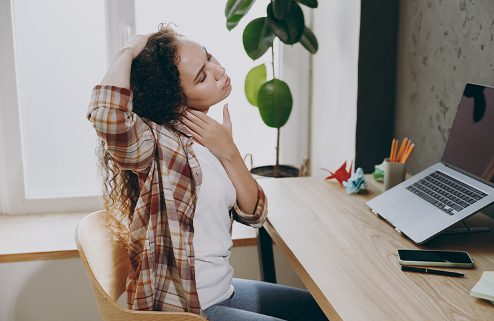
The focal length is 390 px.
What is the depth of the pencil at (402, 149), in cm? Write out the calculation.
Edges: (406, 137), (397, 162)
Physical size parallel to the image plane ≈ 9.0 cm
Apparent size = √((406 − 397)² + (162 − 137)²) = 27 px
Distance from the camera = focal length × physical size ÷ apparent size = 390 × 9.0 ÷ 27 = 130.0 cm
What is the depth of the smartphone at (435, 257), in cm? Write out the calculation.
Edges: (397, 256), (471, 260)
Physical size parallel to the image plane ≈ 15.6 cm
Apparent size = √((471 − 397)² + (260 − 256)²) = 74 px
Distance from the camera = focal length × physical size ÷ apparent size = 390 × 15.6 ÷ 74 = 82.2 cm
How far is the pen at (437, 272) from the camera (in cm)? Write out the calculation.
Edges: (400, 268), (465, 275)
Physical size parallel to the image plane ≈ 12.9 cm
Apparent size = √((465 − 400)² + (275 − 268)²) = 65 px
Distance from the camera = focal length × physical size ÷ apparent size = 390 × 12.9 ÷ 65 = 77.4 cm
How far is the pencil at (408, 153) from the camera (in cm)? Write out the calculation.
Edges: (413, 143), (401, 163)
Physical size parallel to the image plane ≈ 7.4 cm
Apparent size = √((413 − 401)² + (163 − 143)²) = 23 px
Distance from the camera = focal length × physical size ÷ apparent size = 390 × 7.4 ÷ 23 = 125.5 cm
